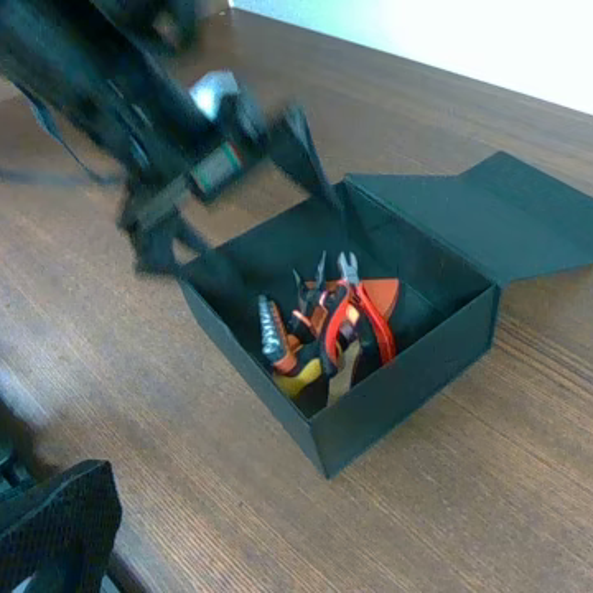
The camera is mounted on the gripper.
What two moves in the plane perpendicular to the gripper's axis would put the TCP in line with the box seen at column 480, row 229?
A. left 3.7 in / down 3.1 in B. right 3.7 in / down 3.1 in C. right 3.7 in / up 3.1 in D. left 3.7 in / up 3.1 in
B.
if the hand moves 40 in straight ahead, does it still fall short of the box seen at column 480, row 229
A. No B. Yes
A.
